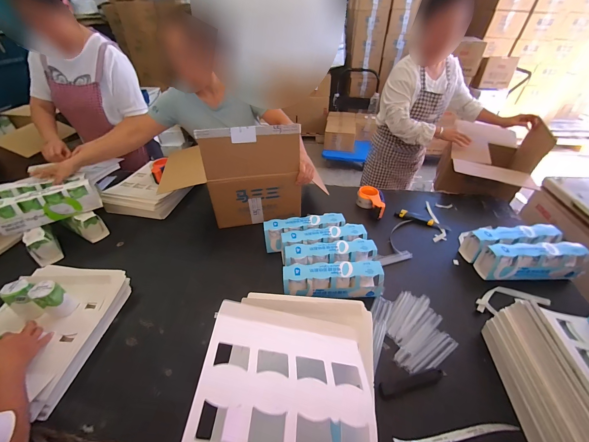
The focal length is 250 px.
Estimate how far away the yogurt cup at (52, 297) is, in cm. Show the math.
Endpoints: (35, 283), (70, 315)
Actual size ≈ 11.9 cm
Apparent size = sqrt((70 - 35)^2 + (315 - 283)^2) = 47 px
Depth = focal length * actual size / apparent size = 250 * 11.9 / 47 = 63.3 cm
